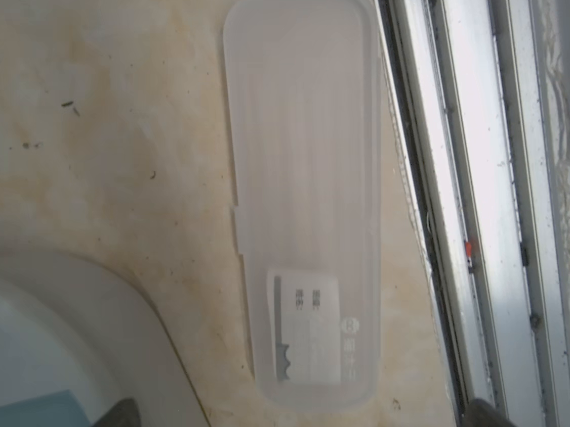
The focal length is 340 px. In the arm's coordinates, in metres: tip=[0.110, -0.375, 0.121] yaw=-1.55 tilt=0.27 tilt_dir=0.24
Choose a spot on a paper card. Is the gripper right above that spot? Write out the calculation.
Paper card: at (307, 326)
Going straight down, the gripper lands at: (298, 269)
Error right in the image ≈ 0.005 m
Error up in the image ≈ -0.030 m
Image right, in the arm's axes = (cos(yaw), sin(yaw)) = (cos(-1.55), sin(-1.55)) = (0.021, -1.000)
Image up, in the arm's axes = (-sin(yaw), cos(yaw)) = (1.000, 0.021)
Move = error right * image right + error up * image up = 0.005 * (0.021, -1.000) + (-0.030) * (1.000, 0.021) = (-0.030, -0.006) m
New position = tip + move = (0.110, -0.375) + (-0.030, -0.006) = (0.080, -0.381) m
Length of the move = sqrt((-0.030)^2 + (-0.006)^2) = 0.031 m
Lined up (within 0.02 m)? 0.031 >= 0.02, so no
